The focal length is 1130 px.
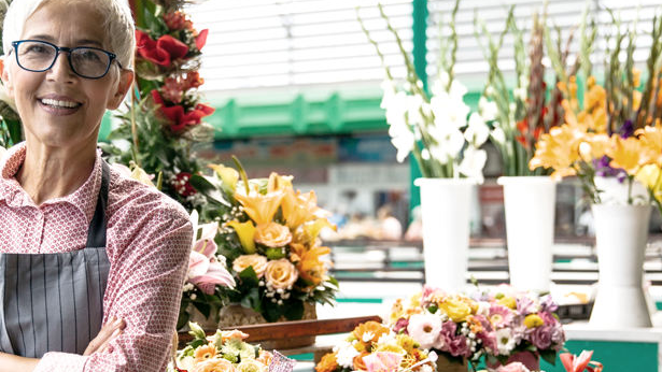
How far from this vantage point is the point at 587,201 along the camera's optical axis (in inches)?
161

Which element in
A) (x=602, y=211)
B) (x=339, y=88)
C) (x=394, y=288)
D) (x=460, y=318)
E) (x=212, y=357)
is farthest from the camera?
(x=339, y=88)

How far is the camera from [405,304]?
2586 mm

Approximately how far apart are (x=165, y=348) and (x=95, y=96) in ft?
1.10

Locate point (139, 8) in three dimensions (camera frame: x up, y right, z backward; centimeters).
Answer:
(46, -49, -292)

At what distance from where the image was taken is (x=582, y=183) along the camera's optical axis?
4.08m

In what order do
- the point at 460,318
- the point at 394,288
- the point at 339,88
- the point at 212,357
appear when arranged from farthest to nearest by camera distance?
the point at 339,88
the point at 394,288
the point at 460,318
the point at 212,357

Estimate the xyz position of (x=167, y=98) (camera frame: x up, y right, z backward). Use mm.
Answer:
(217, -405, -2793)

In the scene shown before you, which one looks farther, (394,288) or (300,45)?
(300,45)

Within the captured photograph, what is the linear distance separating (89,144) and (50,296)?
21 cm

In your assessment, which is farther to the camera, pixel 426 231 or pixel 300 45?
pixel 300 45

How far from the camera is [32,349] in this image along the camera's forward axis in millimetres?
1415

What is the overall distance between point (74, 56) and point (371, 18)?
17.3 m

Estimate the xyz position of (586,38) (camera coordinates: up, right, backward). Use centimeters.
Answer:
(60, 103, -467)

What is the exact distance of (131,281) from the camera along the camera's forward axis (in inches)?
55.8

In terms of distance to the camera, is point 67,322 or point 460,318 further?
point 460,318

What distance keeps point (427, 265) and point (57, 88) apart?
2765 mm

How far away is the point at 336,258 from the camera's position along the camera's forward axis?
33.2 ft

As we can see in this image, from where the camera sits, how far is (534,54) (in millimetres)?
4459

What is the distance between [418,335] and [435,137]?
1.72 m

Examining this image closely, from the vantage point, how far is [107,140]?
292cm

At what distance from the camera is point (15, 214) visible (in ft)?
4.85

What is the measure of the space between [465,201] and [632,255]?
1.94ft
